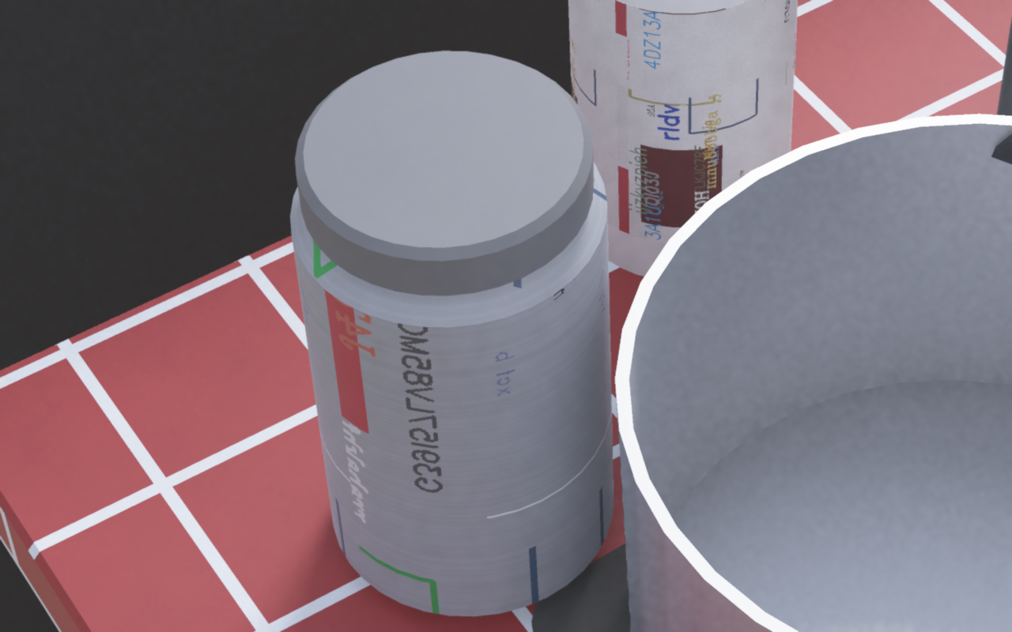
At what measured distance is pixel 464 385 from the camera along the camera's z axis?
2.021 feet

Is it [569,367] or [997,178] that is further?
[997,178]

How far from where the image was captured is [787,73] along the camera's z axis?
0.73 metres

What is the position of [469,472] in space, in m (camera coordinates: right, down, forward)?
(-0.008, 0.036, 0.639)

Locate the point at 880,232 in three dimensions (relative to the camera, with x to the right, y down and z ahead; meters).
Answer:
(0.093, -0.021, 0.685)

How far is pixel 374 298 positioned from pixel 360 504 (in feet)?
0.25

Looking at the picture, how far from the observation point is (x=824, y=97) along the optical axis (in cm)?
80.9

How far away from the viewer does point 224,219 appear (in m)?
0.98

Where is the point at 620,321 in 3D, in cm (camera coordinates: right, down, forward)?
(3.1, 0.1, 75.3)

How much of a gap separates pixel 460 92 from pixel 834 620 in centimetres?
16.4

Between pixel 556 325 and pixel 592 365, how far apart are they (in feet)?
0.09

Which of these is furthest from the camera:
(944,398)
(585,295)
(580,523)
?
(944,398)

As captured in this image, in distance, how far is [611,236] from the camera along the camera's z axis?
76.0 centimetres

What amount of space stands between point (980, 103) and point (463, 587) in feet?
0.77

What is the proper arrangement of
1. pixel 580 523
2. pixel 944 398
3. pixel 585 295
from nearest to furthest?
pixel 585 295 < pixel 580 523 < pixel 944 398

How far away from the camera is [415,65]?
0.63 meters

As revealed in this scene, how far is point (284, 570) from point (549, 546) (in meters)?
0.07

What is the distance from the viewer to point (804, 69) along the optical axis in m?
0.82

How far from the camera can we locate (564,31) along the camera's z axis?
40.02 inches

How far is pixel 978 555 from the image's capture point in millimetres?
689

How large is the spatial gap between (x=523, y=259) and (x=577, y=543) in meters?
0.11

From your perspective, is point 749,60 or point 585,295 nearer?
point 585,295
